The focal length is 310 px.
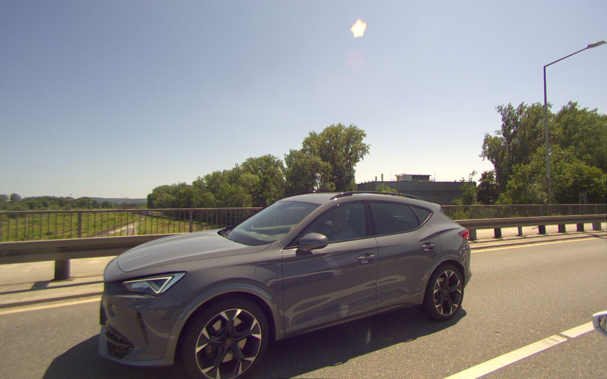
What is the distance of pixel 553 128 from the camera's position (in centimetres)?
6993

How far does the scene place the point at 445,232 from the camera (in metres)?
3.87

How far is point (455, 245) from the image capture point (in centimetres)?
385

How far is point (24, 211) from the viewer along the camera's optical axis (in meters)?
6.77

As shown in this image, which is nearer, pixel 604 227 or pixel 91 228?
pixel 91 228

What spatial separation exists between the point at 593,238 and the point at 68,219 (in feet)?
51.5

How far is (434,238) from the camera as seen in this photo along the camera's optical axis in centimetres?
372

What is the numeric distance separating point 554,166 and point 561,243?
56.6 meters

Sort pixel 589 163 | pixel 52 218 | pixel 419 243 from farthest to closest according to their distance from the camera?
pixel 589 163, pixel 52 218, pixel 419 243

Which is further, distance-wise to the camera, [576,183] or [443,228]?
[576,183]

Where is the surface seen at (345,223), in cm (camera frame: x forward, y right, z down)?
(324, 41, 32)

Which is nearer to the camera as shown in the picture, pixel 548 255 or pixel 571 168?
pixel 548 255

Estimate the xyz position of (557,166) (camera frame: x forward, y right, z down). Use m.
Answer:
(54.29, 43.82, -4.22)

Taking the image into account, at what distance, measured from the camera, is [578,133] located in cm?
7521

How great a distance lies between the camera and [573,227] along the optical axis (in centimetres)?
1300

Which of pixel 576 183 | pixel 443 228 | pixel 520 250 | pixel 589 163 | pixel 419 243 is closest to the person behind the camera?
pixel 419 243

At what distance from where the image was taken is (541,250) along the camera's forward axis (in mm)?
8501

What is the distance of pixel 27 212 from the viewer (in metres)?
6.79

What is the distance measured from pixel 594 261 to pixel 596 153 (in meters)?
78.8

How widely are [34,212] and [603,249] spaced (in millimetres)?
14442

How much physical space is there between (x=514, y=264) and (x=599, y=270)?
153 centimetres

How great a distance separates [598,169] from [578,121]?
13.4 m

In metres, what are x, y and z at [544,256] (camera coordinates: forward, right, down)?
(7.75, 5.95, 1.54)
